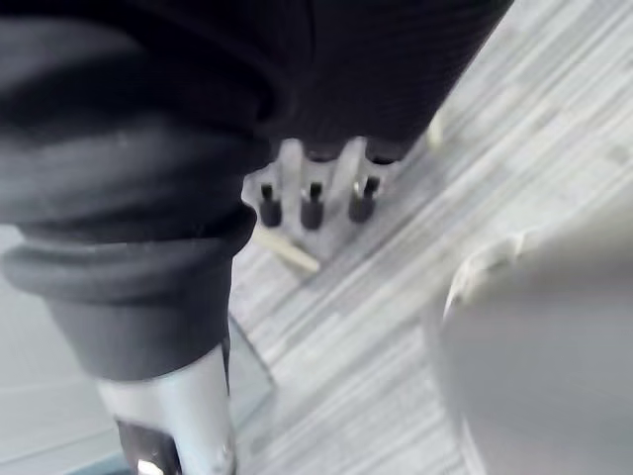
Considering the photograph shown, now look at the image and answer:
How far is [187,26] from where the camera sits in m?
0.071

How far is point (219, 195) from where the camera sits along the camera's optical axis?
71 millimetres

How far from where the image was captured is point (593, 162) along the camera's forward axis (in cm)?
47.5

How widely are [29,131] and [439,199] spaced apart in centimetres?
58.7

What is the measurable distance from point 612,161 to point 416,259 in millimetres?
331

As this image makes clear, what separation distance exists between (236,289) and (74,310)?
0.691m

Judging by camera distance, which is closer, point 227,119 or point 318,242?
point 227,119

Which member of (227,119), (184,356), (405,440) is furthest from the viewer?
(405,440)

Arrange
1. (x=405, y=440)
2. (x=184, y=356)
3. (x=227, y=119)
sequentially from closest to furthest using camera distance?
(x=227, y=119)
(x=184, y=356)
(x=405, y=440)

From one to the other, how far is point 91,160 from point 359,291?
0.577m

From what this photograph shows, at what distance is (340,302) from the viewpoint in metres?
0.633

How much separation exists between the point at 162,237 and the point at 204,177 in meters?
0.025

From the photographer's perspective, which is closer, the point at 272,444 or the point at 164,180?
the point at 164,180

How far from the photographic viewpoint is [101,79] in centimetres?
6.9

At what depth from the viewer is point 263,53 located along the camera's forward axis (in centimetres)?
8.9

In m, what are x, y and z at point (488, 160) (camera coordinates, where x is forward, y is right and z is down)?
(0.543, 0.325, -0.159)

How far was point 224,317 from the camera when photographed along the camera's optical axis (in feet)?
0.374

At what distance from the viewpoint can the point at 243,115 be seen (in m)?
0.071

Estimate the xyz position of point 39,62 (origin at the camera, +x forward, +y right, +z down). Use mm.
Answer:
(89, -81, -56)

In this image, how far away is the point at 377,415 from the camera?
0.573 metres

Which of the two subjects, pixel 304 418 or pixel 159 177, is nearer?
pixel 159 177

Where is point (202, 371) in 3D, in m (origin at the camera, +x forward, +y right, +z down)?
(0.112, -0.039, 0.046)

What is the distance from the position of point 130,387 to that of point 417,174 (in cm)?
60.1
